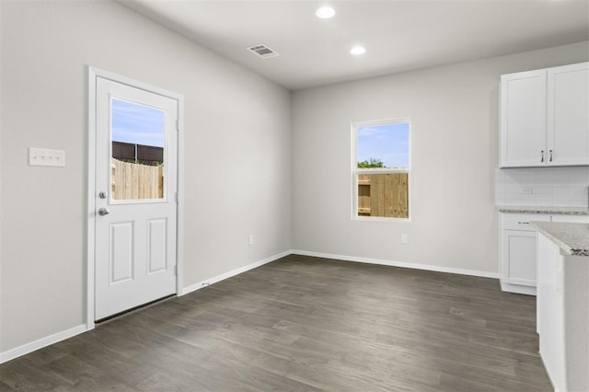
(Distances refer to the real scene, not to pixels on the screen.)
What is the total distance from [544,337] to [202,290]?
10.2ft

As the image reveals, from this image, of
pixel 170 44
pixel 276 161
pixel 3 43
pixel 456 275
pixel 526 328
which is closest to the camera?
pixel 3 43

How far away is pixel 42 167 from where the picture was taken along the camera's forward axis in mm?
2379

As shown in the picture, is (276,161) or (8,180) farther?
(276,161)

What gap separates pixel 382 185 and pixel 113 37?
384cm

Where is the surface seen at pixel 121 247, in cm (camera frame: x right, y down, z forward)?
(-156, 46, 294)

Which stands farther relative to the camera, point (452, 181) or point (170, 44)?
point (452, 181)

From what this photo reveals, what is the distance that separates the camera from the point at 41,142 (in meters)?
2.37

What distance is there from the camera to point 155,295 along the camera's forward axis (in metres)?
3.28

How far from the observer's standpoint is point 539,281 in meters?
2.12

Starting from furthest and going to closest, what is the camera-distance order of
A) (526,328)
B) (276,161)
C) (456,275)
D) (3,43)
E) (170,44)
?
(276,161)
(456,275)
(170,44)
(526,328)
(3,43)

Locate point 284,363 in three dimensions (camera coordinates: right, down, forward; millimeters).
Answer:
(-64, 1109, 2152)

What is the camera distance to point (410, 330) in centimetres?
264

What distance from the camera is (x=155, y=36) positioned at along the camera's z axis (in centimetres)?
324

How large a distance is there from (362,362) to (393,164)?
10.9 ft

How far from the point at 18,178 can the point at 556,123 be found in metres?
4.93

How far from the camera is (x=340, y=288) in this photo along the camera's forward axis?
3754 mm

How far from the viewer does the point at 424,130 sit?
456 centimetres

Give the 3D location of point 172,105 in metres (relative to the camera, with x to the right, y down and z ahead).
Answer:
(-1.27, -0.95, 3.41)

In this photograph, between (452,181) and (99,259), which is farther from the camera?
(452,181)

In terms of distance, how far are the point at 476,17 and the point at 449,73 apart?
4.12 feet

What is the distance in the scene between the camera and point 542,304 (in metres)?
2.03

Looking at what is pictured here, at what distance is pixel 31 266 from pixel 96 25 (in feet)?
6.47
